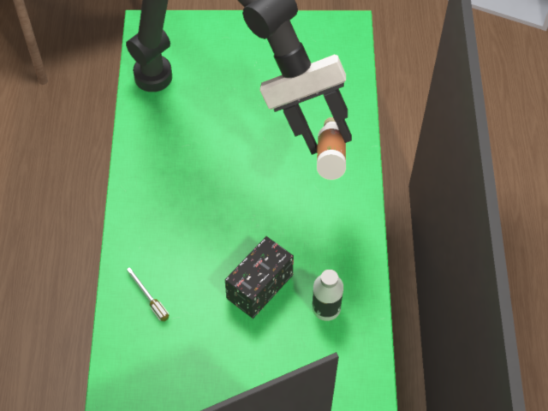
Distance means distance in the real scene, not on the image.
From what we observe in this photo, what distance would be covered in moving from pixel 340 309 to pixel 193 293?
27.7 centimetres

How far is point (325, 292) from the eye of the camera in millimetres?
1788

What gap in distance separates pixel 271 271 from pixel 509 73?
157.3cm

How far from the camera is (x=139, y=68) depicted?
2.131m

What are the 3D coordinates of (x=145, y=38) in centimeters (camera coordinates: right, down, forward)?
(-25.5, -33.1, 200.2)

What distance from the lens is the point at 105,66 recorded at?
3134mm

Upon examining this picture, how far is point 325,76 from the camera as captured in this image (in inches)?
66.81

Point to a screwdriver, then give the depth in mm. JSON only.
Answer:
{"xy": [153, 302], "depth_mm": 1867}

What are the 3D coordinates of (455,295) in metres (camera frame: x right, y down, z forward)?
(0.386, 0.193, 2.162)

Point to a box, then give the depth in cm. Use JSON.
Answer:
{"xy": [259, 276], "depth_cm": 182.5}

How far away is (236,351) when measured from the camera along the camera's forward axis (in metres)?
1.837

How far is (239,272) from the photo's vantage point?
6.002 ft

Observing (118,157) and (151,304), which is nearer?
(151,304)

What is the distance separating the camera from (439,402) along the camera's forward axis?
235.9 cm

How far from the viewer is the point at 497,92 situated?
10.116ft

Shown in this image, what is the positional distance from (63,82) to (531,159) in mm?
1422

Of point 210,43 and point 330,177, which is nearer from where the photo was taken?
point 330,177

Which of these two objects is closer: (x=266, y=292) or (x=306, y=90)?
(x=306, y=90)

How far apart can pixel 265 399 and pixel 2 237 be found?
165.0cm
